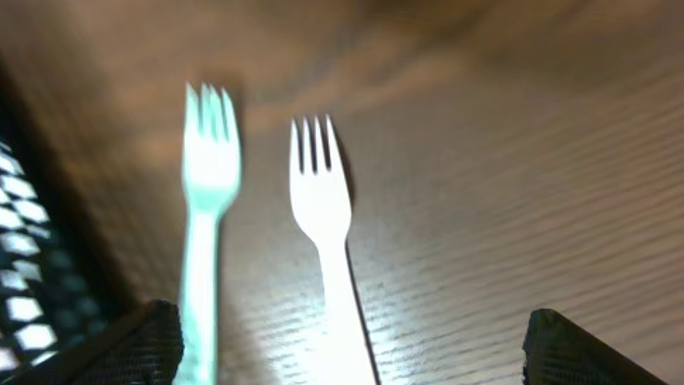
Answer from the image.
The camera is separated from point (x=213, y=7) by 20cm.
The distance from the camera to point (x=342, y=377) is 22cm.
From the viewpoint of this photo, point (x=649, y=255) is 20cm away.
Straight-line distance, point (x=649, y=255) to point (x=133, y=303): 24cm.
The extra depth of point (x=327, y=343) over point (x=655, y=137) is 3cm.
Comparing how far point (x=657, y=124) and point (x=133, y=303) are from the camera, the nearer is point (x=657, y=124).
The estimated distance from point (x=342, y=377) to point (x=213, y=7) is 18cm.
